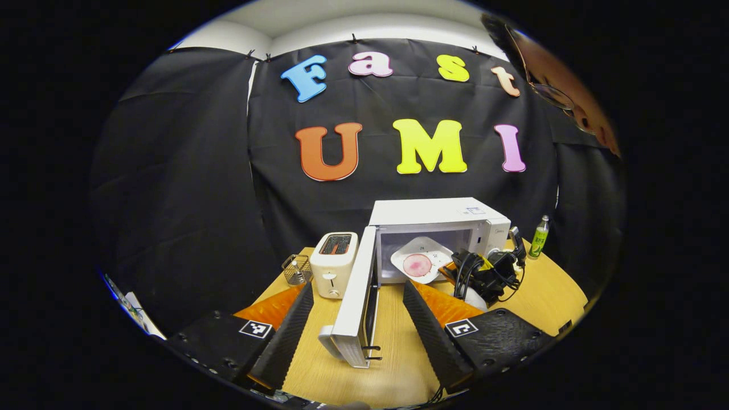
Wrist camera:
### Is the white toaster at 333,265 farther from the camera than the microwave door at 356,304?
Yes

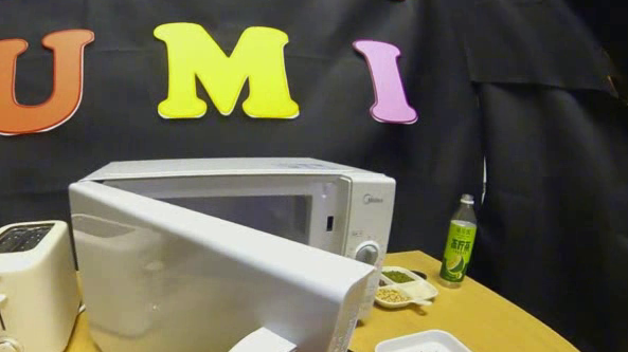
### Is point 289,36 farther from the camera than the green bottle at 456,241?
Yes

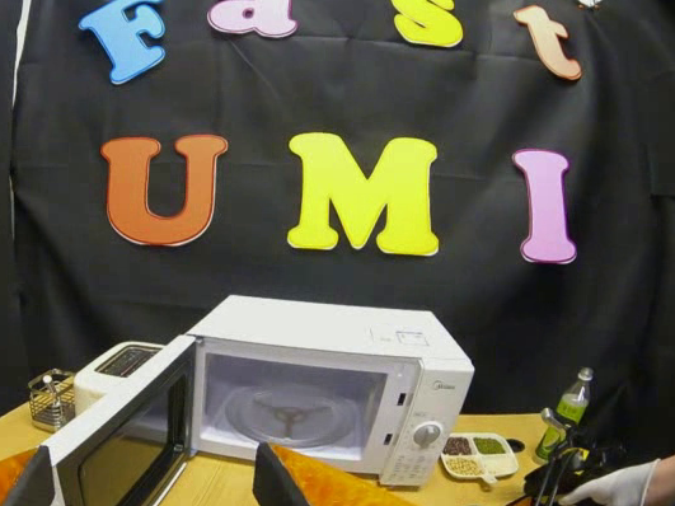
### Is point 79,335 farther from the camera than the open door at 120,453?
Yes

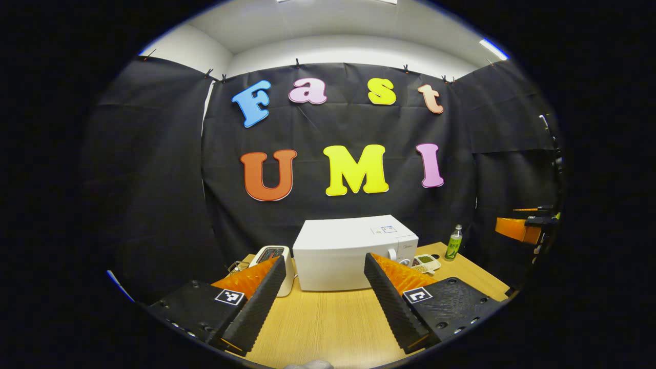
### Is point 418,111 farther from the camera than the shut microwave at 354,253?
Yes

